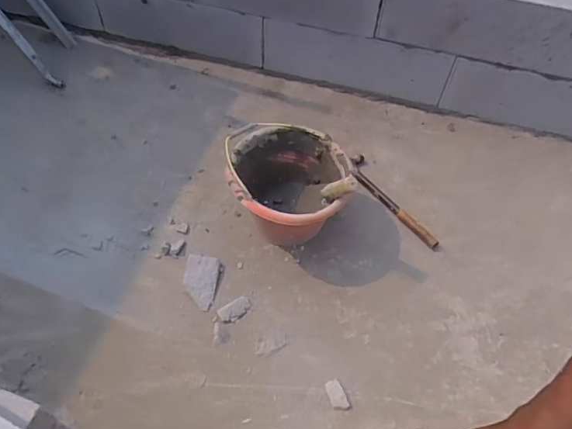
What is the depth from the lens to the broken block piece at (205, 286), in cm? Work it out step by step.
Edges: (215, 257), (200, 310)
Real size parallel to the image plane ≈ 12.7 cm
Size in pixels = √((215 - 200)² + (310 - 257)²) = 55 px
Focal length ≈ 470 px
Distance = focal length × real size / size in pixels = 470 × 12.7 / 55 = 108.5 cm
